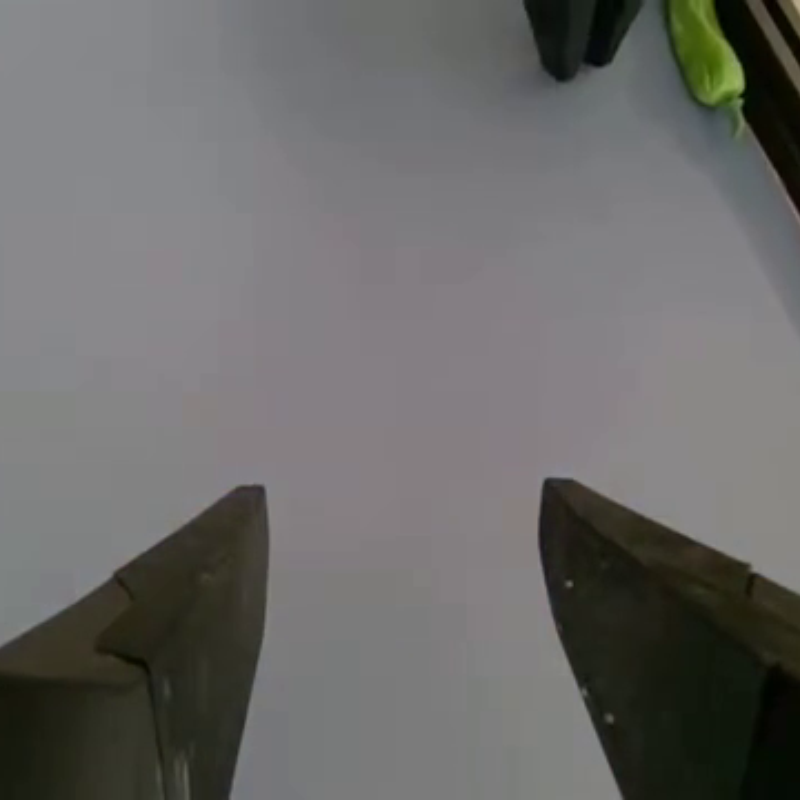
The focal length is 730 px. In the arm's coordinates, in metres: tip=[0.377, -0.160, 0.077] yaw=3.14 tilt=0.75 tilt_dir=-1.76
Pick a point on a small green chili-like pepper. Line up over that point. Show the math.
Small green chili-like pepper: pixel (712, 67)
Spot straight below the gripper: (317, 579)
Error right in the picture ≈ 0.127 m
Error up in the picture ≈ 0.165 m
Picture right, in the arm's axes = (cos(yaw), sin(yaw)) = (cos(3.14), sin(3.14)) = (-1.000, 0.002)
Picture up, in the arm's axes = (-sin(yaw), cos(yaw)) = (-0.002, -1.000)
Move = error right × picture right + error up × picture up = 0.127 × (-1.000, 0.002) + 0.165 × (-0.002, -1.000) = (-0.127, -0.165) m
New position = tip + move = (0.377, -0.160) + (-0.127, -0.165) = (0.250, -0.325) m
Distance to move = √((-0.127)² + (-0.165)²) = 0.208 m
Lined up before the move (within 0.02 m)? 0.208 ≥ 0.02, so no
